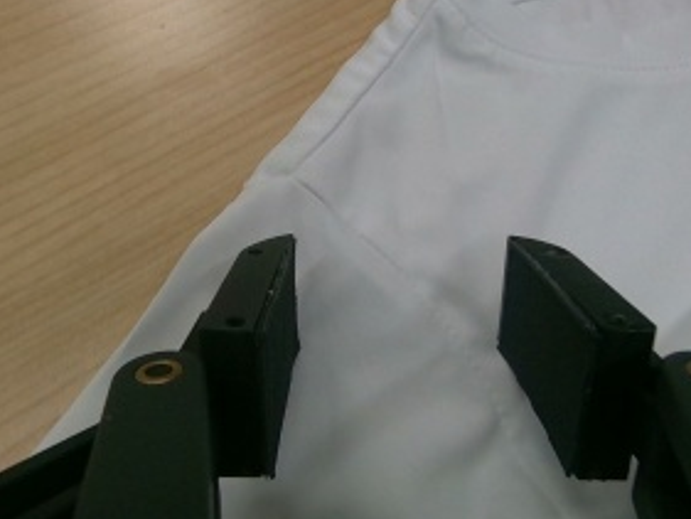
Operator: I'm checking: the spot at pixel (x=438, y=170) further than 200 millimeters from the camera? True or false?
Robot: false
Operator: Give me the range from the camera to the spot at pixel (x=38, y=488).
Robot: ~61 millimeters
Operator: Straight-line distance, the spot at pixel (x=52, y=43) to the spot at pixel (x=665, y=97)?
Robot: ~169 millimeters
Operator: distance from camera to the spot at pixel (x=52, y=43)?
Robot: ~149 millimeters
Operator: Less than 30 millimeters between the lens and the spot at pixel (x=168, y=370)? True or false?
Robot: false
Operator: what depth is the spot at pixel (x=502, y=498) at
Robot: ~89 millimeters
Operator: How far away does the spot at pixel (x=318, y=146) sit from the point where this was shot?
Robot: ~119 millimeters
Operator: How far is the spot at pixel (x=438, y=170) to the spot at pixel (x=168, y=370)?
Robot: ~76 millimeters
